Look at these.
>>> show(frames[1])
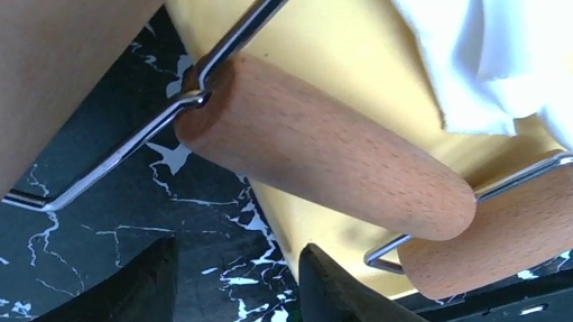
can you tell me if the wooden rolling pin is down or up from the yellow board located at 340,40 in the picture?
down

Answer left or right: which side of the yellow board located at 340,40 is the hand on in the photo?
left

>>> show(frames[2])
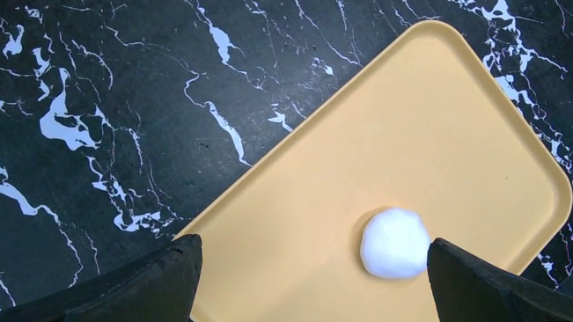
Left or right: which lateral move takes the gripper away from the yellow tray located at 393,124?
left

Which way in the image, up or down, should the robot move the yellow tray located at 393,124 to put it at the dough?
down

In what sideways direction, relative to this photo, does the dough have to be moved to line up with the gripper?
left

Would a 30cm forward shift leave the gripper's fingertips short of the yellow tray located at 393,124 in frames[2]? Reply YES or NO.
NO

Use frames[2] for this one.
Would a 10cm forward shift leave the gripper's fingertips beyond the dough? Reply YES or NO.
YES

